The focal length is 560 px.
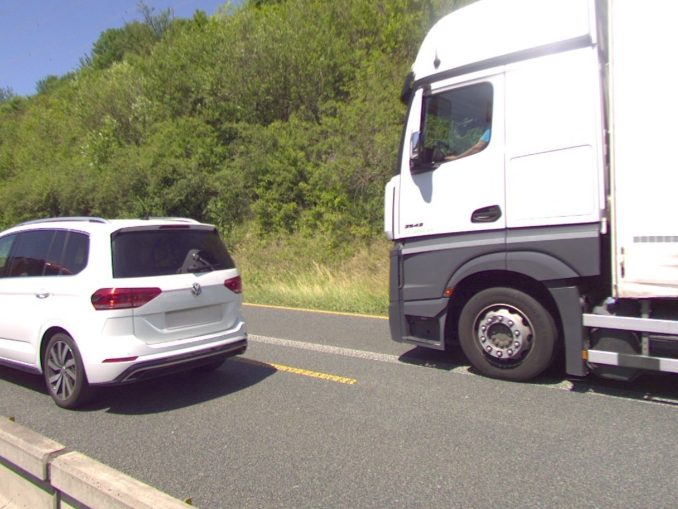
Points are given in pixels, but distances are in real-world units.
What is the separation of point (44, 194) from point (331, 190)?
44.2 feet

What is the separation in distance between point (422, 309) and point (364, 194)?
9.23 m

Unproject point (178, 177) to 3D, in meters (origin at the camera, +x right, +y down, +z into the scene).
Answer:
(-5.50, -2.54, 18.53)

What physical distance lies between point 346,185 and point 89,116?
18534 millimetres

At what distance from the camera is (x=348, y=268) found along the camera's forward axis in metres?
3.96

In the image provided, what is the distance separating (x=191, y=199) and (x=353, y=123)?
20.2ft

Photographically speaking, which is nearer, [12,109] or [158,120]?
[158,120]

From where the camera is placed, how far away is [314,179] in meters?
16.1

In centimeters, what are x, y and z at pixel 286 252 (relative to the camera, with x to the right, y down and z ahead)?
(-34, -1, 356)

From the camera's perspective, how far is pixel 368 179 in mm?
14986

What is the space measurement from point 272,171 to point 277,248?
13381mm

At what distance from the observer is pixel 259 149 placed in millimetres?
19174

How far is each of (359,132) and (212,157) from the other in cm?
626

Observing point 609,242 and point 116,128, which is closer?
point 609,242

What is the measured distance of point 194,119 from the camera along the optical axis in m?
19.9

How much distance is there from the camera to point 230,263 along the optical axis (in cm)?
388

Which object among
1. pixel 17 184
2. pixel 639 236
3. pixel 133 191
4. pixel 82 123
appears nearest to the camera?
pixel 639 236

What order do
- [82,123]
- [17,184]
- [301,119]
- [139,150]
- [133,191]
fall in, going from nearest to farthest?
[301,119], [133,191], [139,150], [82,123], [17,184]

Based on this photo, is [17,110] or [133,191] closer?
[133,191]

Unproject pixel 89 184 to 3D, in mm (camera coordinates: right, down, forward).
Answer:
(-9702, -2636, 20671)

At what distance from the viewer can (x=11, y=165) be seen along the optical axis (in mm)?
31622

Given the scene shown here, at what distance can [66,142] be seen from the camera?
27797mm

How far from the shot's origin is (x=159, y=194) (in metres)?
19.0
